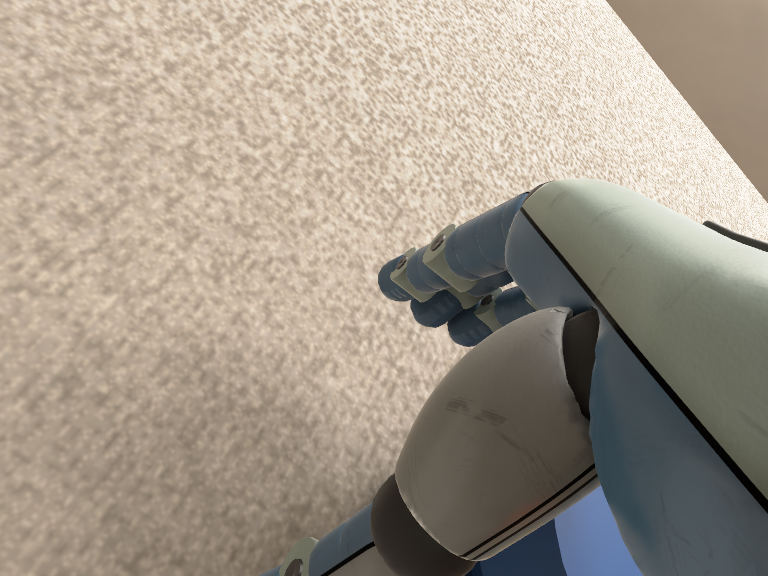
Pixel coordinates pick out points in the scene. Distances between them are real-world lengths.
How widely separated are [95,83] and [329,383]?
0.14m

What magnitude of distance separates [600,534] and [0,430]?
15.9 cm

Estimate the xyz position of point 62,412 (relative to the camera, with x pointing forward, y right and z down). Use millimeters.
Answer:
(159, -89, 34)

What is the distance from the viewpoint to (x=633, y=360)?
0.06m

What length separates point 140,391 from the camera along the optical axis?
17.4cm

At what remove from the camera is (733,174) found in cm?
74.3

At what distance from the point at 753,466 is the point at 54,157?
8.02 inches

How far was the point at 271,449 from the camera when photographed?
193mm

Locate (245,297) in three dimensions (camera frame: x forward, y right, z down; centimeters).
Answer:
(21.1, -5.1, 0.3)

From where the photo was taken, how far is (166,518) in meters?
0.17

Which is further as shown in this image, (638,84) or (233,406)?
(638,84)

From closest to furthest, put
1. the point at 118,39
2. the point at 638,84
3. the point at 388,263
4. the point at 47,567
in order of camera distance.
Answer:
the point at 47,567 → the point at 388,263 → the point at 118,39 → the point at 638,84

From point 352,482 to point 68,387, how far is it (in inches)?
3.90

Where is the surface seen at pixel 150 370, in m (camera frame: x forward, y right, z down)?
(0.179, -0.072, 0.026)

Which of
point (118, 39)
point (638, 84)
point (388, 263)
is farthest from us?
point (638, 84)

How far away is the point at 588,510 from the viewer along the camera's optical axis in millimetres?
153

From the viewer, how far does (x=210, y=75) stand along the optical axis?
0.802 ft

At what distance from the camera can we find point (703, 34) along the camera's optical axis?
142.9 centimetres

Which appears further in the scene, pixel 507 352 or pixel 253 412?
pixel 253 412

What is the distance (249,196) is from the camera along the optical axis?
231mm

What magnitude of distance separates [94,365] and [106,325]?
1.3cm

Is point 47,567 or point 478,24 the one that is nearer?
point 47,567
